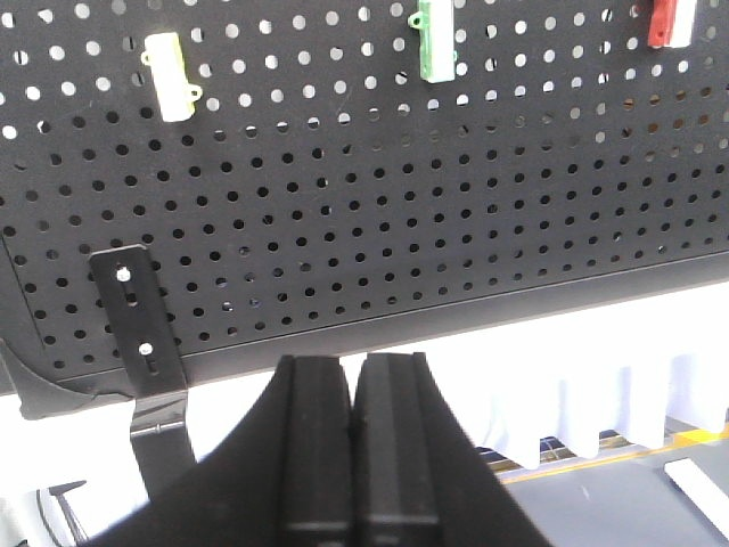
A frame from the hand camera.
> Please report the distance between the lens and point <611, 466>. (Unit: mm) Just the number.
1309
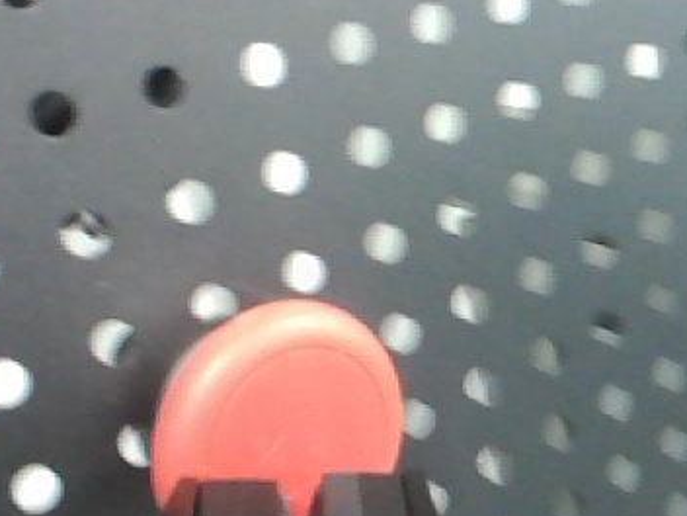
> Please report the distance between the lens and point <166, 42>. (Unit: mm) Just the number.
136
